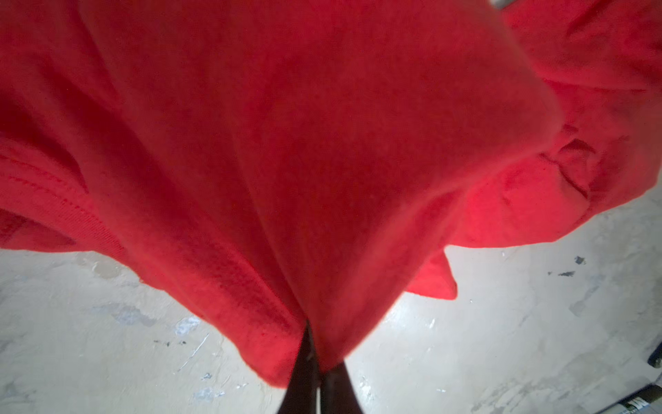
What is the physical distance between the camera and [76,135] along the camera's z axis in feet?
0.35

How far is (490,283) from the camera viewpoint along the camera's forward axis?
0.23m

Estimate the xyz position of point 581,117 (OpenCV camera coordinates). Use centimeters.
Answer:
(19.6, -5.8, 17.3)

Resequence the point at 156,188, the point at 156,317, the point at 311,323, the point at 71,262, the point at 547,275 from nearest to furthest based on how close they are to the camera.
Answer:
1. the point at 311,323
2. the point at 156,188
3. the point at 71,262
4. the point at 156,317
5. the point at 547,275

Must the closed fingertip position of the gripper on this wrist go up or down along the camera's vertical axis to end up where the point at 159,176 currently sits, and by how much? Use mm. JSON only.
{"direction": "up", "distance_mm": 62}

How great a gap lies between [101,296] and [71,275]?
0.02 metres

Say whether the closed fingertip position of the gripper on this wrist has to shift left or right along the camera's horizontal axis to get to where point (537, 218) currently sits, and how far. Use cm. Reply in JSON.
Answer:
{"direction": "right", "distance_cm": 16.5}

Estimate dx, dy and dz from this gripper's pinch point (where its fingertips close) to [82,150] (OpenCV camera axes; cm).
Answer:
(-11.1, -7.3, 1.4)

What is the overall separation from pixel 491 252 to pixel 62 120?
31.3cm

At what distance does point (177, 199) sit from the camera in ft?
0.39

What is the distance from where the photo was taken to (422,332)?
0.763 feet

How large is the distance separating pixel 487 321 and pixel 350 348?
0.24m

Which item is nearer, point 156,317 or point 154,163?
point 154,163

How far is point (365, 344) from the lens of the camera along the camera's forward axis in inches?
8.67

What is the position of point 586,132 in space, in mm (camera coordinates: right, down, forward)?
(204, -48, 177)

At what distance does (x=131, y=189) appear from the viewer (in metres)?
0.11

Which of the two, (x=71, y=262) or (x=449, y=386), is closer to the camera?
(x=71, y=262)

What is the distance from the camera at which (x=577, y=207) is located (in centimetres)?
17.2

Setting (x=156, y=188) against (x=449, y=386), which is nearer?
(x=156, y=188)

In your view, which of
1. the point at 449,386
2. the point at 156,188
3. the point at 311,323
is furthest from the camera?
the point at 449,386

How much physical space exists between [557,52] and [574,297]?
268 mm

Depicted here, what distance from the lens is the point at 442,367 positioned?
0.26m

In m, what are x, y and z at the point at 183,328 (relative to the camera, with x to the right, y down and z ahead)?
(-0.102, 0.088, 0.172)

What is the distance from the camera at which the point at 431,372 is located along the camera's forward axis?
10.06 inches

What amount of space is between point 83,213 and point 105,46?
0.08m

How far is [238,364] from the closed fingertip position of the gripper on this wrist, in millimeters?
143
